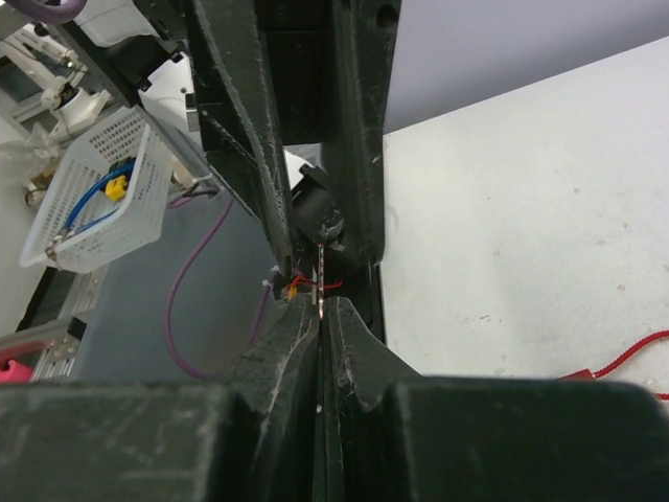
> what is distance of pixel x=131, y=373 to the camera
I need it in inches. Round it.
25 inches.
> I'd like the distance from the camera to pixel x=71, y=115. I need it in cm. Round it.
121 centimetres.
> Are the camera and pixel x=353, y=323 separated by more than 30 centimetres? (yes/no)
No.
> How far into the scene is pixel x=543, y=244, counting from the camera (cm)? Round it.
50 centimetres.
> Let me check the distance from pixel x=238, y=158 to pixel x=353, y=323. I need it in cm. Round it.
10 centimetres.
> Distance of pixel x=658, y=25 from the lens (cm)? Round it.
65 centimetres.
